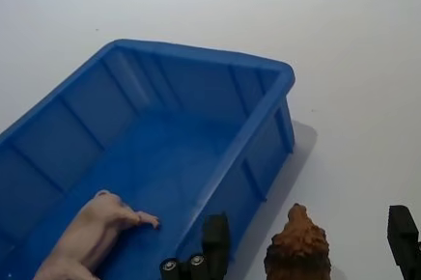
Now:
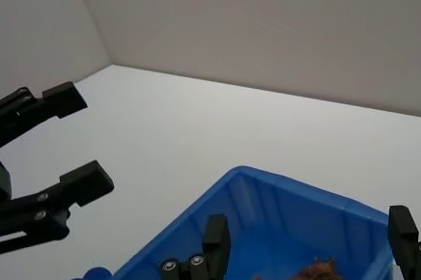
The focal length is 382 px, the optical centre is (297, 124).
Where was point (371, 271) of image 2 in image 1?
[254, 111]
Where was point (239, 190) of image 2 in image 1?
[121, 67]
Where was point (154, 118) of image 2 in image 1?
[31, 22]
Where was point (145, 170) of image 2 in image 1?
[24, 75]
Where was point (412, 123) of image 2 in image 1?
out of view
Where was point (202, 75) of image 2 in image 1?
out of view
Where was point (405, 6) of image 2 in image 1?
out of view
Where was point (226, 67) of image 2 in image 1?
out of view
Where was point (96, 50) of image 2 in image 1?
out of view
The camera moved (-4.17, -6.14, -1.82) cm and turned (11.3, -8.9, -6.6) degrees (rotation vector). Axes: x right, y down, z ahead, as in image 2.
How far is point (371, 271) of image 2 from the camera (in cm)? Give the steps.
Match in image 1: (254, 111)
Lens distortion: small
With the camera's turn undone = (254, 111) rotated by (-11.3, 8.9, 6.6) degrees = (311, 185)
Parallax in y = 185 - 271 = -86 px
Pixels from centre = 185 - 124 = 61 px
Depth = (focal length * move down - pixels from centre * move ahead) / parallax = (382 * (-6.14) - 61 * (-1.82)) / (-86) = (-2345.48 - (-111.02)) / (-86) = -2234.46 / (-86) = 26.0 cm
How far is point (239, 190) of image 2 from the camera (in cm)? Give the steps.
Match in image 1: (121, 67)
Lens distortion: small
With the camera's turn undone = (121, 67) rotated by (-11.3, 8.9, 6.6) degrees = (193, 129)
Parallax in y = 129 - 190 = -61 px
Pixels from centre = 129 - 124 = 5 px
Depth = (focal length * move down - pixels from centre * move ahead) / parallax = (382 * (-6.14) - 5 * (-1.82)) / (-61) = (-2345.48 - (-9.1)) / (-61) = -2336.38 / (-61) = 38.3 cm
